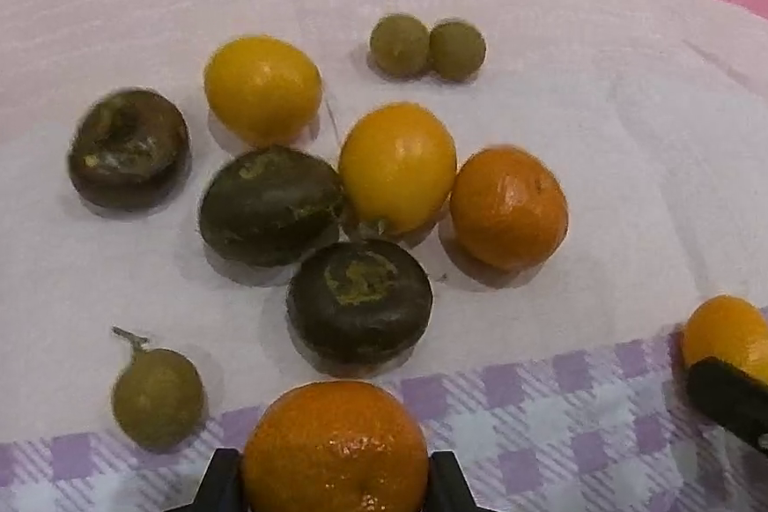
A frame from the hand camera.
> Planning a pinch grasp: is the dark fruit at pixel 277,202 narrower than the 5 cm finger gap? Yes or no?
Yes.
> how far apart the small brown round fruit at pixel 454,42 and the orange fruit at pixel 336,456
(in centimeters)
Approximately 16.3 cm.
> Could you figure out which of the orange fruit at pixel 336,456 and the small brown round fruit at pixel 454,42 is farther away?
Looks like the small brown round fruit.
